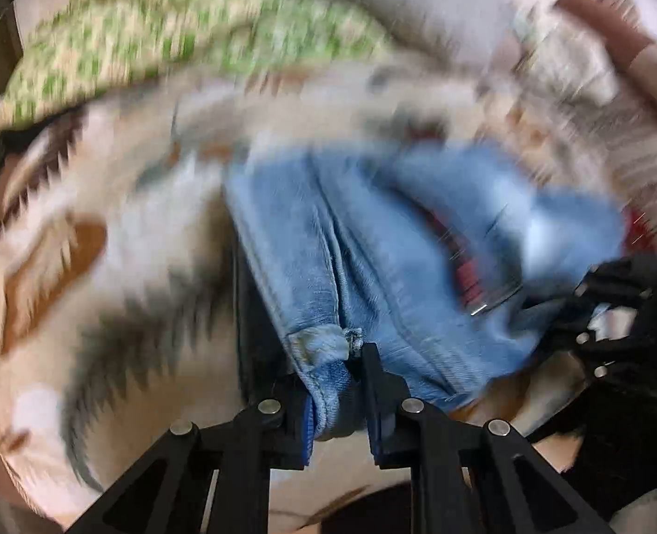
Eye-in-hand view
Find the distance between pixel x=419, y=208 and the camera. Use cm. About 16.6 cm.
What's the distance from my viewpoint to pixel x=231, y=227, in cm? About 20.3 cm from the camera.
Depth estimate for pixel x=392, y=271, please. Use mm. 135 mm, roughly.
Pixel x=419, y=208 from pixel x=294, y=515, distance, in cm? Straight line: 21.2 cm.
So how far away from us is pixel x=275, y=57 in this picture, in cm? 32.2 cm or so.
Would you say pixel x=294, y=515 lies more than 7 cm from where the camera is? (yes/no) yes
